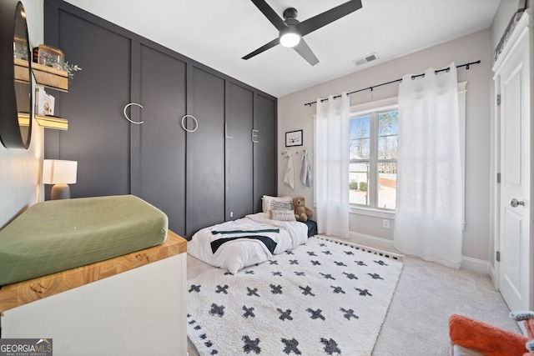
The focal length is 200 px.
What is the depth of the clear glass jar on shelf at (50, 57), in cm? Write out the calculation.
Edge pixels: (32, 51), (64, 60)
Real size ≈ 23.0 cm
Size in the image = √((64 − 32)² + (60 − 51)²) = 33 px
Distance from the camera = focal length × real size ÷ size in the image = 200 × 23.0 ÷ 33 = 139.4 cm
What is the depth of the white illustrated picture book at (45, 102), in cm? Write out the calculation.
Edge pixels: (43, 87), (43, 115)
Real size ≈ 20.0 cm
Size in the image = 115 − 87 = 28 px
Distance from the camera = focal length × real size ÷ size in the image = 200 × 20.0 ÷ 28 = 142.9 cm
